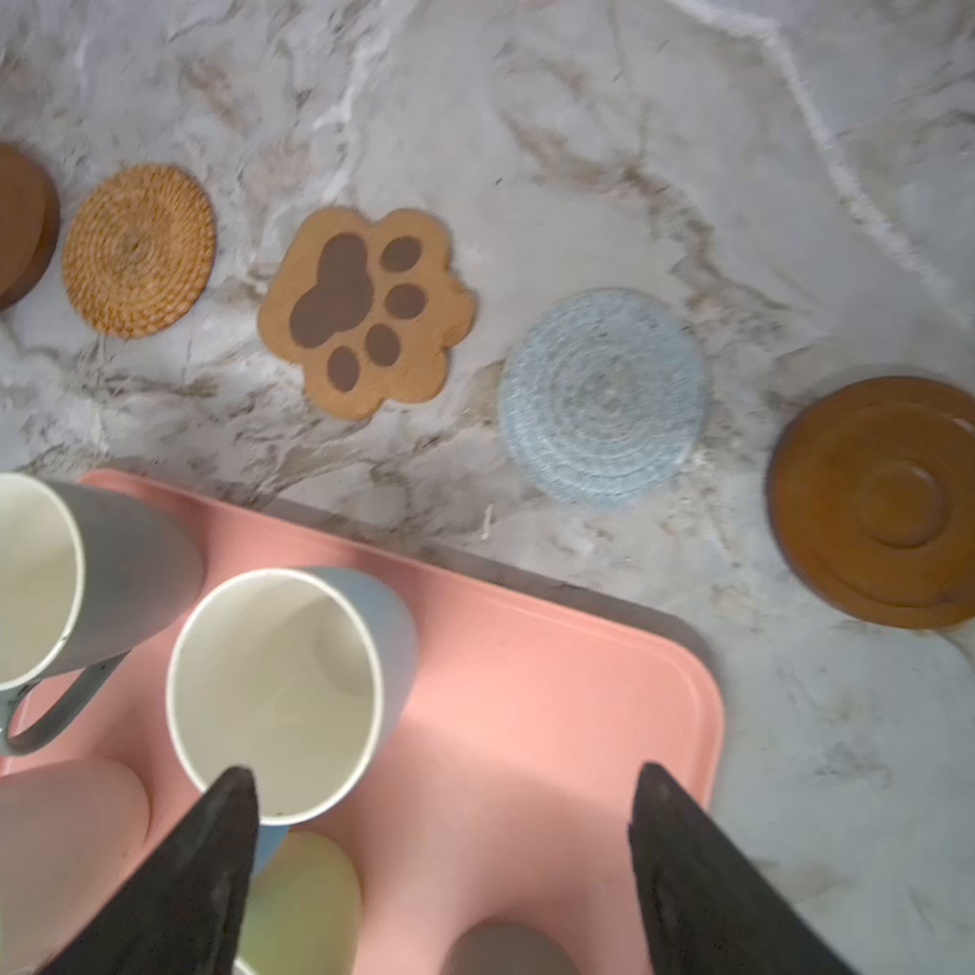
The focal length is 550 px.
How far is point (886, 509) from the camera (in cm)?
25.4
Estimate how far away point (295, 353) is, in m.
0.32
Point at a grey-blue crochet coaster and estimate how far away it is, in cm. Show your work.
Pixel: (604, 396)
Endpoints: (526, 476), (683, 320)
Size in pixels = √((683 − 526)² + (476 − 320)²) = 221 px
Real size ≈ 10.9 cm
Depth = focal length × real size ÷ size in pixels = 550 × 10.9 ÷ 221 = 27.1 cm
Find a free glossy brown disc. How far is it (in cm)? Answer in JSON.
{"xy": [903, 502], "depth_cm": 25.2}
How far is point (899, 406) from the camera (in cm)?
25.6
